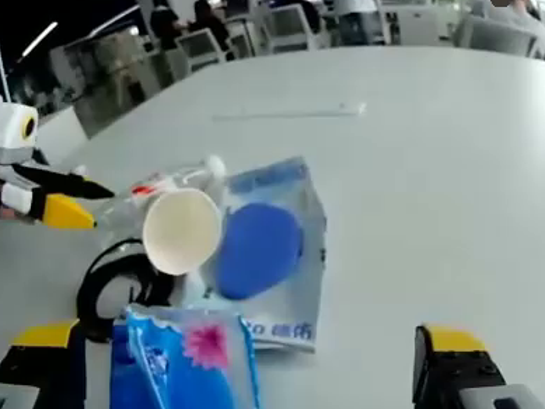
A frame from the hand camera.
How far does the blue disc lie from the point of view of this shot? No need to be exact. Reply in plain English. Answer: The depth is 0.27 meters.
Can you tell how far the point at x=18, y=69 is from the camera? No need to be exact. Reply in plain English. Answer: 3.10 meters from the camera.
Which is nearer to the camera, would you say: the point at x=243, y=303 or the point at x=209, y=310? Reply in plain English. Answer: Pretty sure it's the point at x=209, y=310.
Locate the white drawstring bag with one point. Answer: I can't see the white drawstring bag here.
